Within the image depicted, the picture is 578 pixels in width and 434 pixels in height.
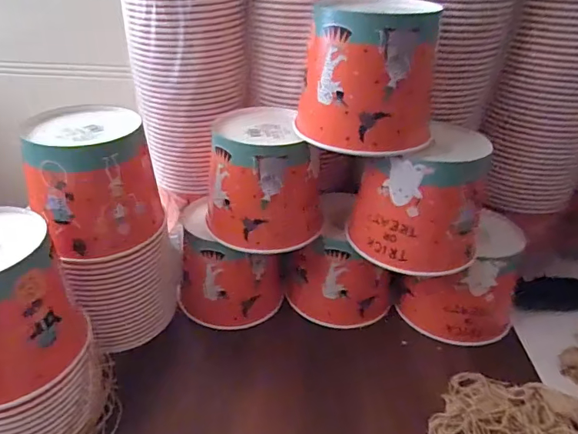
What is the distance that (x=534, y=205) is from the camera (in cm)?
69.5

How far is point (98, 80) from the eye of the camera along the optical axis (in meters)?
0.95

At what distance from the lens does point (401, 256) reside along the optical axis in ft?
1.77

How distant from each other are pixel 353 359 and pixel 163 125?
16.43 inches

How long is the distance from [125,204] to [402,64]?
1.086ft

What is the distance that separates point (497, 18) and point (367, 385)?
460 millimetres

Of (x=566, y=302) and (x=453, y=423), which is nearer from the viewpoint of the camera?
(x=453, y=423)

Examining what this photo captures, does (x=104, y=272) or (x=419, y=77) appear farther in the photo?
(x=104, y=272)

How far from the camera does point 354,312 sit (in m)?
0.66

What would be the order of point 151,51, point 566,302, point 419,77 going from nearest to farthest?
1. point 419,77
2. point 151,51
3. point 566,302

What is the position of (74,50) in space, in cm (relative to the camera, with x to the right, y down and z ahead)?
(-44.4, -34.6, 92.7)

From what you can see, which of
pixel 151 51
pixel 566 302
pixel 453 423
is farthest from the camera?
pixel 566 302

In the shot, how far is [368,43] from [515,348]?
0.47 metres

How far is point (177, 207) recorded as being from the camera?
0.73 metres

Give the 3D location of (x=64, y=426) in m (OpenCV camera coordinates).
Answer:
(-0.237, 0.222, 0.472)

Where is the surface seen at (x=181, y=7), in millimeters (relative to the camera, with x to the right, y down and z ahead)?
(-131, -254, 550)

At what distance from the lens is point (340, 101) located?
0.48 meters

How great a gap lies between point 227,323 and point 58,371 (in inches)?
9.47

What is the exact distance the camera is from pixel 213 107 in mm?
635

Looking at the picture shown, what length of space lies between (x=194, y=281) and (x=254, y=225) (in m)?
0.15

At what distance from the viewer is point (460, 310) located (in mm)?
613

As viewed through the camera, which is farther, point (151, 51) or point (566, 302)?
point (566, 302)

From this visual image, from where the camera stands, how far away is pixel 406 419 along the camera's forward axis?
0.54 metres
